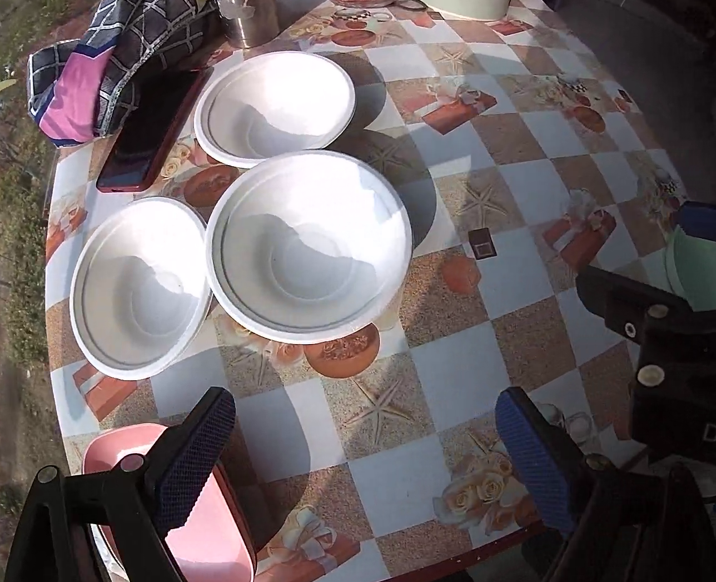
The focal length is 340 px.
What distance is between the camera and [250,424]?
21.2cm

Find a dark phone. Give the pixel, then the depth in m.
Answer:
[151, 132], 0.263 m

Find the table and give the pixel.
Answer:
(485, 374)

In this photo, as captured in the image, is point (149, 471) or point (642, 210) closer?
point (149, 471)

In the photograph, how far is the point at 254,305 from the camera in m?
0.200

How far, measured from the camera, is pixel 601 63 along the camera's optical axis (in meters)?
0.333

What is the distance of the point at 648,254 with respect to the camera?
10.00 inches

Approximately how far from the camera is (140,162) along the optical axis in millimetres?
254

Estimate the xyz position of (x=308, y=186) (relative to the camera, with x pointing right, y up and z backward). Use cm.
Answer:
(-3.4, 7.2, -23.0)

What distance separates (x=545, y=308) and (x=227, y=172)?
0.277 meters

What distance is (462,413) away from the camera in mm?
217

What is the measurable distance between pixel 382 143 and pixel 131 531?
11.42 inches

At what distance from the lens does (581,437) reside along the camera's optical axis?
211 millimetres

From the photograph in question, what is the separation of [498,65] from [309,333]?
0.359 m

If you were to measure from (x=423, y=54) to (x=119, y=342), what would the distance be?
15.46 inches

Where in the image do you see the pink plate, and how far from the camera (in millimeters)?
[207,546], 182 millimeters

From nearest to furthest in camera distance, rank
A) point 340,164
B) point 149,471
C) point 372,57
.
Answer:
point 149,471, point 340,164, point 372,57

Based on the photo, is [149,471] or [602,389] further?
[602,389]

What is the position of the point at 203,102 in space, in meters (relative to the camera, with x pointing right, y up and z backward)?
(-0.125, 0.151, -0.226)

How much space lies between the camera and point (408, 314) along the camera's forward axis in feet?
0.768
